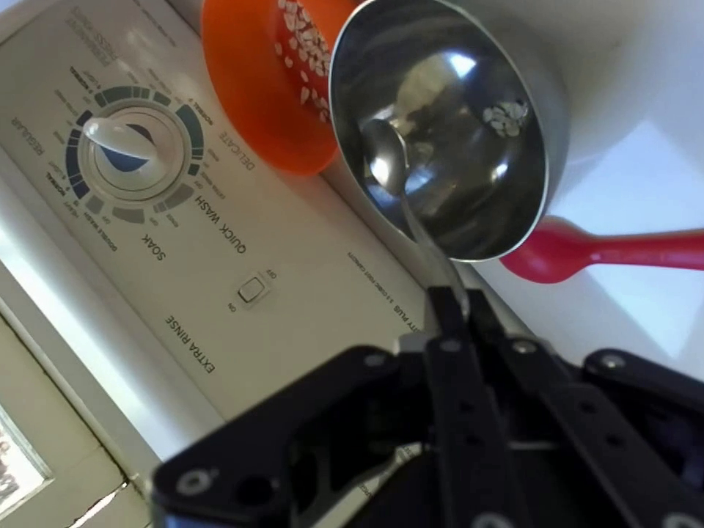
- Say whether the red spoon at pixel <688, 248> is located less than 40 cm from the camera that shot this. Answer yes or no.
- Yes.
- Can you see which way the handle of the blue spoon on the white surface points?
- The spoon lying on the white surface is red, not blue, and its handle points to the right side of your view.
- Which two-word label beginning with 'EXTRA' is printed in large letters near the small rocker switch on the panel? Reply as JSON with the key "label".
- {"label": "EXTRA RINSE"}
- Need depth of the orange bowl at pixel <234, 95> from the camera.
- 35.2 cm.
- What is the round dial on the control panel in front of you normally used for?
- choosing a wash cycle
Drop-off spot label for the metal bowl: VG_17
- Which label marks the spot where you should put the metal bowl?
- The metal bowl should go to the spot labelled VG_17.
